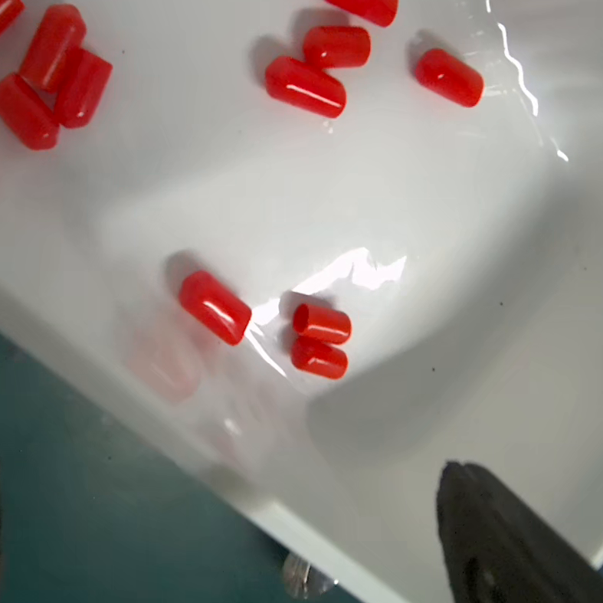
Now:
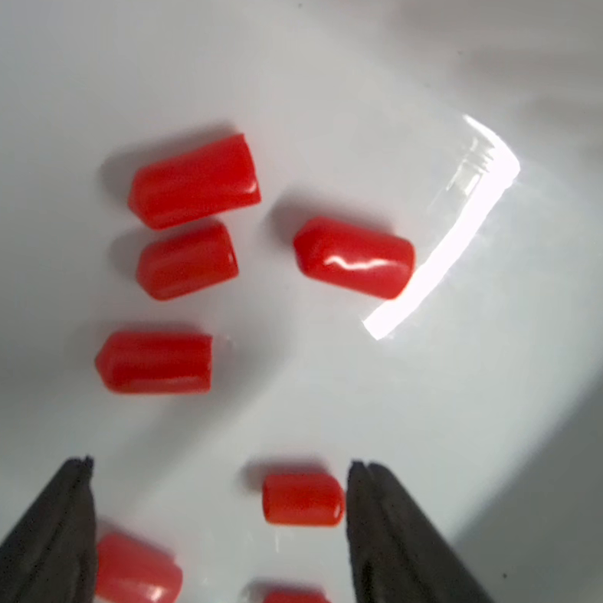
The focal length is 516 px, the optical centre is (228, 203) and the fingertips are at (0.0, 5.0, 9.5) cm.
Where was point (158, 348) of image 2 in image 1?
[312, 80]
